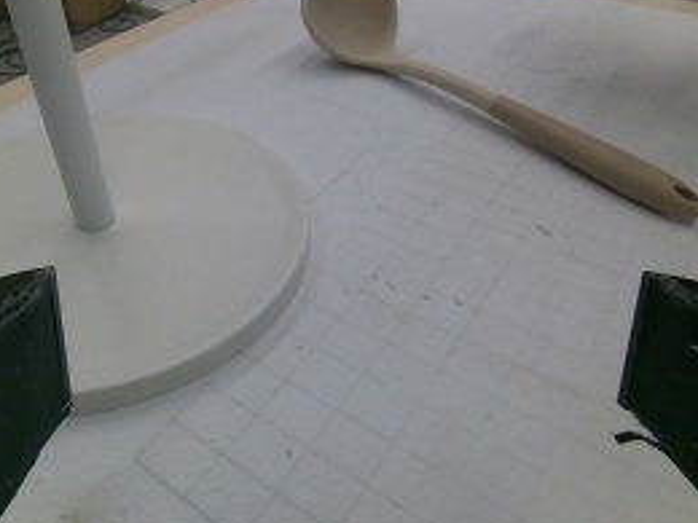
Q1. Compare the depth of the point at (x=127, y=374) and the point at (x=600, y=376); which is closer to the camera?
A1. point at (x=127, y=374)

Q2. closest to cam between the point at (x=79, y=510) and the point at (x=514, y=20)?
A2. point at (x=79, y=510)

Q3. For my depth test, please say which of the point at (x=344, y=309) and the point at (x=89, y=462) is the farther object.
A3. point at (x=344, y=309)

